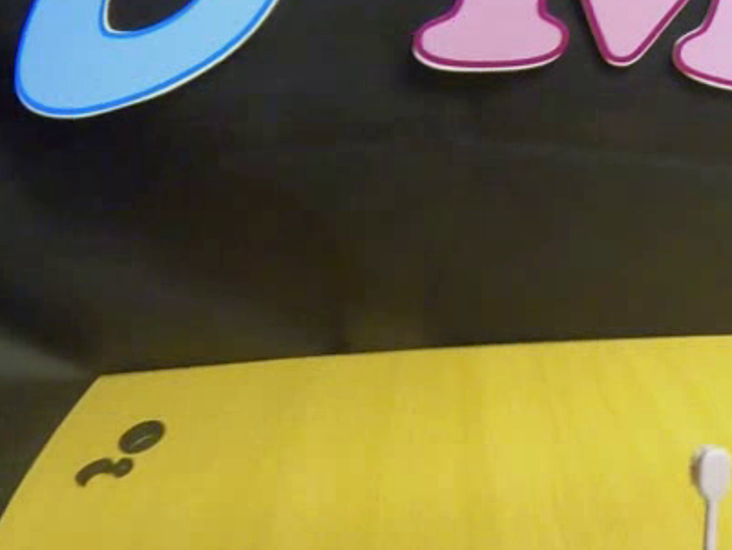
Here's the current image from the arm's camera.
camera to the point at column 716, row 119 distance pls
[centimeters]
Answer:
It's 46.4 cm away.
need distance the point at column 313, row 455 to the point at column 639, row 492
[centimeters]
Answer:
approx 26.4 cm
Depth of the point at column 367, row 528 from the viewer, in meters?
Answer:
It's 0.369 m away.
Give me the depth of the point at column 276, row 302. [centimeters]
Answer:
Depth: 63.0 cm.
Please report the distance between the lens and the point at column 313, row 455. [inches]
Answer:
I'd say 18.3 in.
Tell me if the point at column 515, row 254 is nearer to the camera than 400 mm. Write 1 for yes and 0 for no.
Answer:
0
